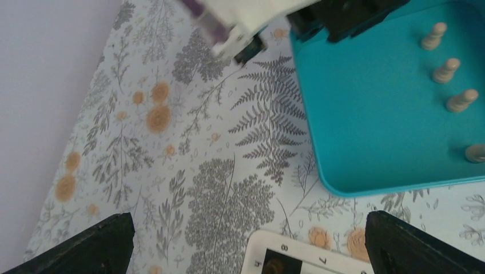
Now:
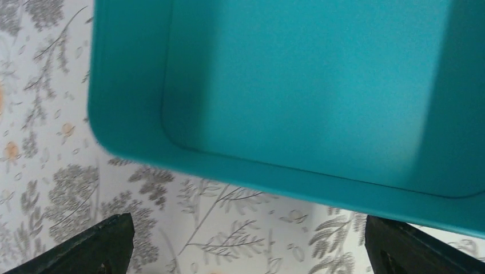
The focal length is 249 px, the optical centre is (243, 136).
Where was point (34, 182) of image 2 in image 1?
[183, 170]
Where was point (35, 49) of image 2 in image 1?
[200, 91]
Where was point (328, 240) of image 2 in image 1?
[392, 199]
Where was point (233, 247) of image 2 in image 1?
[329, 208]
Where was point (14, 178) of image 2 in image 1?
[167, 169]
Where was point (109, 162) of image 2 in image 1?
[243, 156]
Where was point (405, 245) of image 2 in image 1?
on the gripper
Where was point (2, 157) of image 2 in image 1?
[161, 154]
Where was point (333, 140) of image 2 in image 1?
[391, 139]
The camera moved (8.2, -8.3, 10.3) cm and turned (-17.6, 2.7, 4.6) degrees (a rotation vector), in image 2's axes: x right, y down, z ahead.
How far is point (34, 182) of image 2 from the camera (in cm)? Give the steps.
Match in image 1: (183, 170)
Lens distortion: small
Without the rotation = (183, 170) rotated by (17.6, -2.7, -4.6) degrees = (170, 98)
Shift in x = 170 − 34 = 136 px
Pixels from centre = 170 − 243 = -73 px
Depth = (focal length × move right − pixels from centre × move ahead) ÷ shift = (249 × 8.2 − (-73) × 10.3) ÷ 136 = (2041.8 − (-751.9)) ÷ 136 = 2793.7 ÷ 136 = 20.5 cm
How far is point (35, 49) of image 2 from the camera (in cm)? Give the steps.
Match in image 1: (200, 91)
Lens distortion: small
Without the rotation = (200, 91) rotated by (17.6, -2.7, -4.6) degrees = (175, 8)
Shift in x = 175 − 35 = 140 px
Pixels from centre = 175 − 243 = -68 px
Depth = (focal length × move right − pixels from centre × move ahead) ÷ shift = (249 × 8.2 − (-68) × 10.3) ÷ 140 = (2041.8 − (-700.4)) ÷ 140 = 2742.2 ÷ 140 = 19.6 cm
